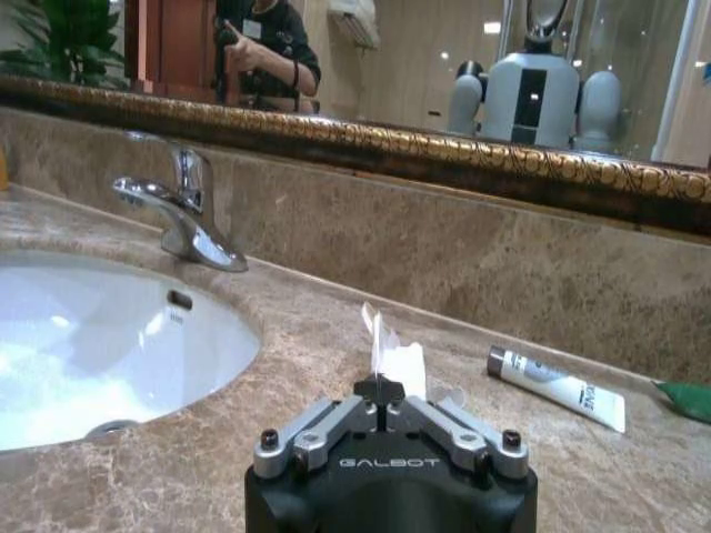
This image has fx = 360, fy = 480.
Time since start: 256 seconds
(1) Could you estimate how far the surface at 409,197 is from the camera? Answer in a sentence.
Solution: Along the camera's viewing axis, the surface at 409,197 is 48.9 centimetres out.
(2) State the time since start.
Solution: The time since start is 256 seconds.
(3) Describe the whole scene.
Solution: A robot gripper reaches over a brownish stone counter, with a sink and chrome tap on the left and a tube with a dark cap lying on the right. Behind the counter is a mirror with an ornate gold and dark frame. The mirror reflects a person in dark clothes, a green plant and a pale grey robot.
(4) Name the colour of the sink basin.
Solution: White
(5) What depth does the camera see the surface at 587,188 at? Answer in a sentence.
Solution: The surface at 587,188 has a depth from the camera of 40.9 centimetres.
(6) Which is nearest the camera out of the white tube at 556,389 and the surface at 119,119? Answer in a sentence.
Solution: Comparing how far the white tube at 556,389 and the surface at 119,119 are from the camera, the nearer is the white tube at 556,389.
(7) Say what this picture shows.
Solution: A black and silver robot gripper holds something thin and white over a marble-look bathroom counter with a sink, a tap and a tube lying on it.
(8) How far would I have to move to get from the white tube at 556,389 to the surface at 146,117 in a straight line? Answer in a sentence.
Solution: A string stretched from the white tube at 556,389 to the surface at 146,117 would measure 69.9 centimetres.
